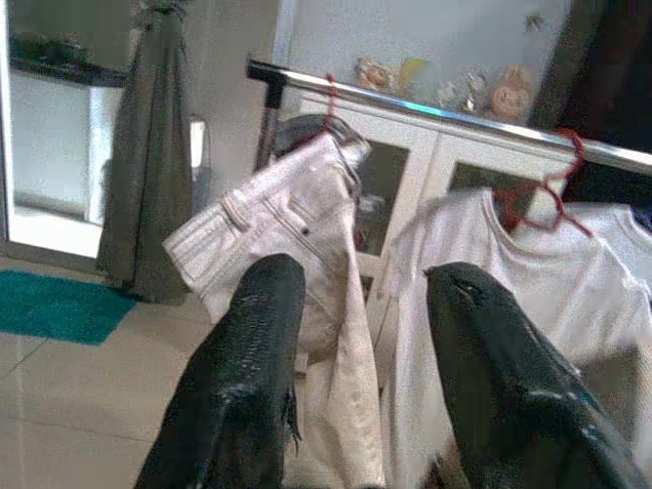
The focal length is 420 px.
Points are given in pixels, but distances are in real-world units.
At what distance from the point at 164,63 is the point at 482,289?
4.439 feet

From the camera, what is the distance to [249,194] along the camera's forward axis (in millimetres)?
514

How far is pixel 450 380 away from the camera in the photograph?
82 mm

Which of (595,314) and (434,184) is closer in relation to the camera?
(595,314)

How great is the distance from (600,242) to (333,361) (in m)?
0.401

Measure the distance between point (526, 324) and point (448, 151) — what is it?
1047 mm

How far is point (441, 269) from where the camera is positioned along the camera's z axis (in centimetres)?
9.7

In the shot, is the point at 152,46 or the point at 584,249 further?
the point at 152,46

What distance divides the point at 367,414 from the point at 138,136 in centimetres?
112.2

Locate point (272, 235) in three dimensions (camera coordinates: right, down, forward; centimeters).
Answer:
(-6.4, -1.1, 49.5)

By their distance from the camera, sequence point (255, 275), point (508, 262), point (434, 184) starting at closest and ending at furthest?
1. point (255, 275)
2. point (508, 262)
3. point (434, 184)

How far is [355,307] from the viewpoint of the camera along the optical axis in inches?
18.36

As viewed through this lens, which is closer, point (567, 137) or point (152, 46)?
point (567, 137)

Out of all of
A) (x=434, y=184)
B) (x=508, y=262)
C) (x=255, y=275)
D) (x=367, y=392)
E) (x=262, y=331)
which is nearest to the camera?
(x=262, y=331)

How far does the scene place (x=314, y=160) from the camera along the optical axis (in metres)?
0.511

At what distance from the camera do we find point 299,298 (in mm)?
90

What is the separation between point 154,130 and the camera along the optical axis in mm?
1263

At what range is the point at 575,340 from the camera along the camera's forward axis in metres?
0.595

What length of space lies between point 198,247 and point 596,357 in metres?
0.567

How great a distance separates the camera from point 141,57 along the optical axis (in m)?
1.197

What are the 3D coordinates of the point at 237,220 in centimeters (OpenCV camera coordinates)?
(-10.8, -2.9, 50.8)

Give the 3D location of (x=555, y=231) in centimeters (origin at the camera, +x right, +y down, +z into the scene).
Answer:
(33.6, -2.0, 60.2)

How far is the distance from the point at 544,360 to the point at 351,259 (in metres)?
0.397
